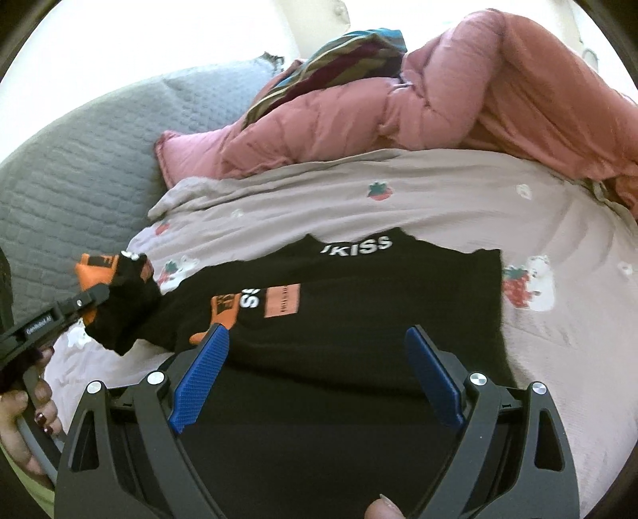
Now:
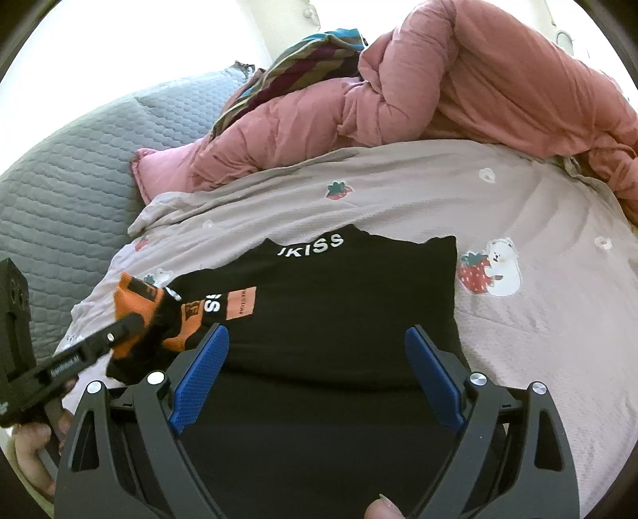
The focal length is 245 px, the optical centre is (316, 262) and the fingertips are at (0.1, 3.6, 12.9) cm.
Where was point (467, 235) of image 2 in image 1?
[509, 249]
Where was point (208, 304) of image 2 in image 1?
[245, 298]
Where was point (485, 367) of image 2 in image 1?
[526, 377]
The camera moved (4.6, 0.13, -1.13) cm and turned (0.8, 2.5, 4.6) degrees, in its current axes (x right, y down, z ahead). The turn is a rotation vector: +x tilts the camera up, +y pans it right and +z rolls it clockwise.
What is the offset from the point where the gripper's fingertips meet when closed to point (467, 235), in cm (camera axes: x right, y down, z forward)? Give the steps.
Match in image 1: (509, 249)
Lens distortion: too large to triangulate
Depth ≈ 27.5 cm
Right of the camera ≈ 19.7 cm
Down from the camera ≈ -3.5 cm
From the fingertips = (right, down, depth) − fingertips = (19.7, -3.5, 27.5) − (0.1, 3.6, 12.9) = (19.6, -7.1, 14.6) cm
Is that point where the fingertips would close? no
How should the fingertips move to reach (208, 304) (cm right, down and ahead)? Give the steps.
Match in image 1: (245, 298)
Lens distortion: too large to triangulate
Depth ≈ 30.2 cm
Right of the camera ≈ -14.5 cm
Down from the camera ≈ 5.6 cm
From the fingertips = (right, down, depth) − fingertips = (-14.5, 5.6, 30.2) − (0.1, 3.6, 12.9) = (-14.6, 2.0, 17.3) cm
Is that point where the fingertips would close? no
